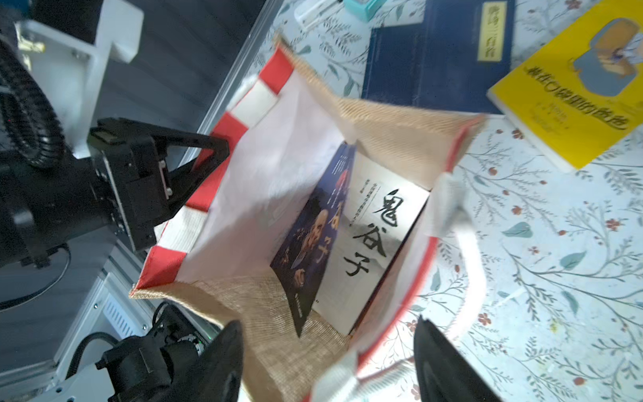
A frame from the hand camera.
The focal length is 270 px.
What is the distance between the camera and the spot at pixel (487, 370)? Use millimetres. Around 332 mm
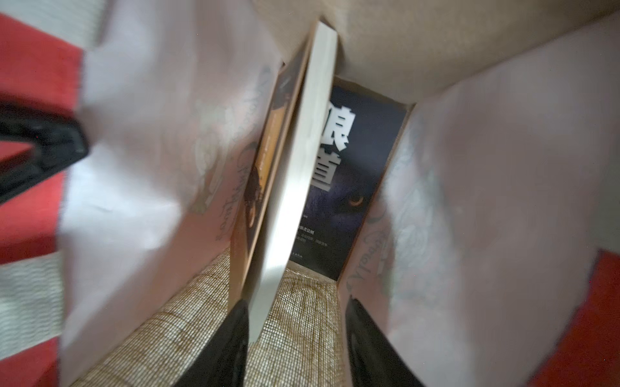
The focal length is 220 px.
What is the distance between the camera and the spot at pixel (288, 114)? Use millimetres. Around 133 mm
